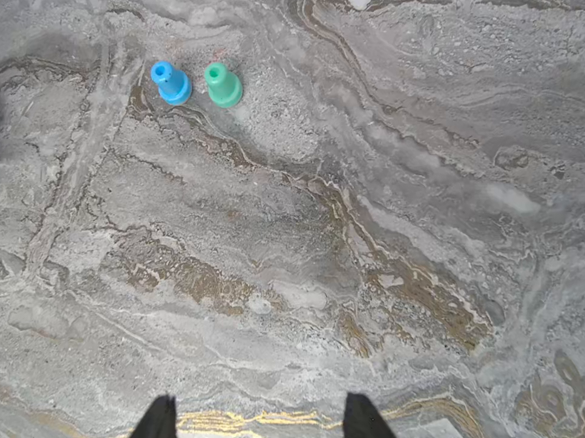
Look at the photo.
From the camera's viewpoint, is the green stamp at (221, 86) to the left of the gripper? Answer yes or no. yes
To come in line with the gripper, should the blue stamp at (170, 83) be moved right or left in this photo? right
If the gripper moves 12 cm forward, will its fingertips overshoot the blue stamp at (170, 83)? Answer yes or no. no
